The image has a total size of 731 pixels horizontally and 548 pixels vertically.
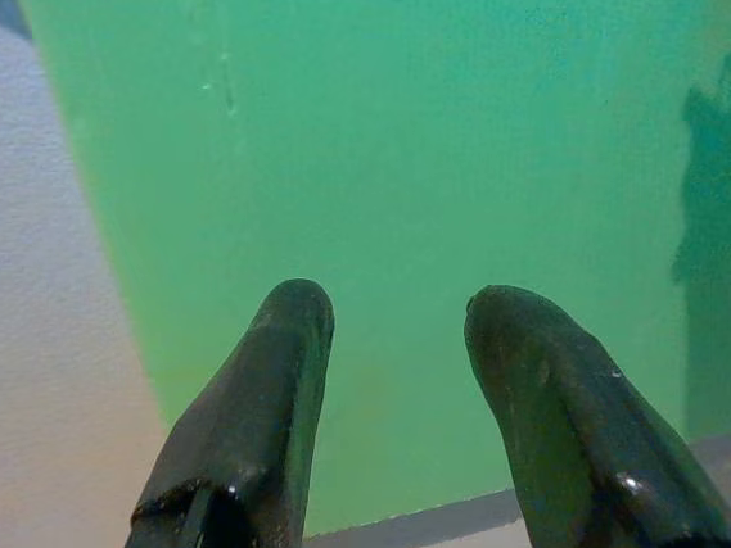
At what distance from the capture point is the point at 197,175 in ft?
0.558

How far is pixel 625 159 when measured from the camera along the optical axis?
0.671ft

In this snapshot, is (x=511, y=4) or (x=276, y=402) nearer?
(x=276, y=402)

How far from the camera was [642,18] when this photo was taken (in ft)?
0.590

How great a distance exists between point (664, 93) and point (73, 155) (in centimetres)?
20.9

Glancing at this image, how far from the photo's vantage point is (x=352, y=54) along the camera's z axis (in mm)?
164

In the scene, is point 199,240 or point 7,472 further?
point 7,472

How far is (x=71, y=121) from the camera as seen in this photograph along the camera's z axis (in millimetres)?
155

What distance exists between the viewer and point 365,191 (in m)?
0.187

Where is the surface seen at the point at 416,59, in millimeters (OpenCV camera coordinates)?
(17, -70, 169)

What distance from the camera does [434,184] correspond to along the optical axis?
192mm

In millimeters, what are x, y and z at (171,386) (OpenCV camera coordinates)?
(-78, 45, 210)

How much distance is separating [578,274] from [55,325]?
210 mm

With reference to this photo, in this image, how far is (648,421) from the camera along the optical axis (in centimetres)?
6.1

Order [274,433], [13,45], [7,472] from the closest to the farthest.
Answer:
[274,433], [13,45], [7,472]

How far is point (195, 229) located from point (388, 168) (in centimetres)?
7.0

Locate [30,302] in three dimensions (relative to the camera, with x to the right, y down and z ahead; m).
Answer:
(-0.120, 0.010, 0.185)

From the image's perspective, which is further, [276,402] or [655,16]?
[655,16]

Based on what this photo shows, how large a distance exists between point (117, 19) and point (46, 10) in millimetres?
18

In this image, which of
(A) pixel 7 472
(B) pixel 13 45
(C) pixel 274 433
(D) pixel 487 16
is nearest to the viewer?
(C) pixel 274 433

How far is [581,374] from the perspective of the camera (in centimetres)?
6.7

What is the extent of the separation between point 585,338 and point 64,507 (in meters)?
0.252

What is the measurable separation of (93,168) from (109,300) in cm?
5.0
